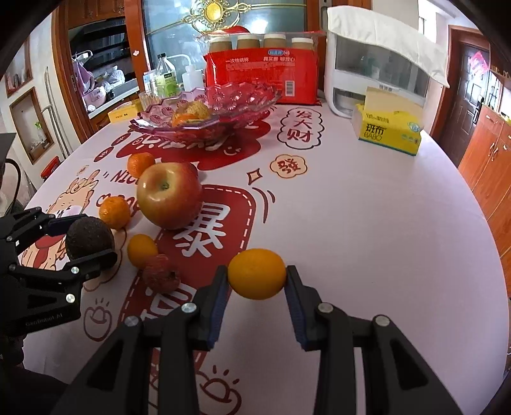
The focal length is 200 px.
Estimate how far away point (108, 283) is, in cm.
15.1
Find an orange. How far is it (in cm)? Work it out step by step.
Location: (256, 273)
Edges: (227, 274), (286, 274)
Size in pixels = 286 - 227 = 59 px
Actual size ≈ 3.3 cm
Distance = focal length × actual size / size in pixels = 200 × 3.3 / 59 = 11.2 cm
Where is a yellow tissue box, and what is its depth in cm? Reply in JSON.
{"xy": [382, 121], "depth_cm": 26.2}
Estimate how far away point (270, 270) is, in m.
0.10
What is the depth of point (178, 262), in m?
0.17
